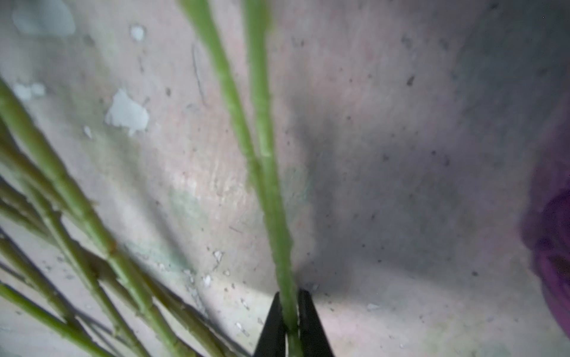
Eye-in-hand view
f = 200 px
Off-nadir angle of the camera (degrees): 20
